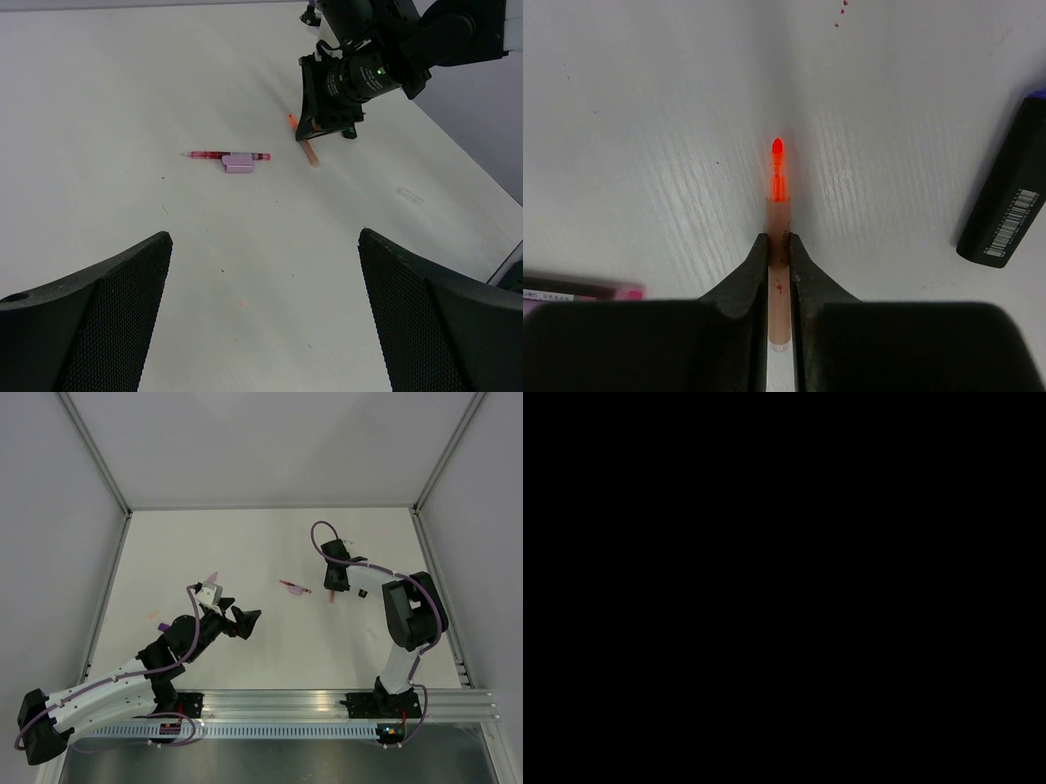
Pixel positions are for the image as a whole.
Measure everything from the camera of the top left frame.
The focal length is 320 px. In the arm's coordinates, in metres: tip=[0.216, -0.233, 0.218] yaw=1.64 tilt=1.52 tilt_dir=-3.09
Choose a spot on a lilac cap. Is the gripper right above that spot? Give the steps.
Lilac cap: at (239, 165)
Spot straight below the gripper: (200, 338)
Gap right in the image ≈ 0.024 m
Gap up in the image ≈ 0.212 m
Image right, in the arm's axes = (cos(yaw), sin(yaw)) = (cos(1.64), sin(1.64)) = (-0.069, 0.998)
Image up, in the arm's axes = (-sin(yaw), cos(yaw)) = (-0.998, -0.069)
Move = gap right × image right + gap up × image up = 0.024 × (-0.069, 0.998) + 0.212 × (-0.998, -0.069) = (-0.213, 0.009) m
Target = tip + move = (0.216, -0.233) + (-0.213, 0.009) = (0.003, -0.224) m
Length of the move = √((-0.213)² + 0.009²) = 0.213 m
Lined up (within 0.02 m)? 0.213 ≥ 0.02, so no
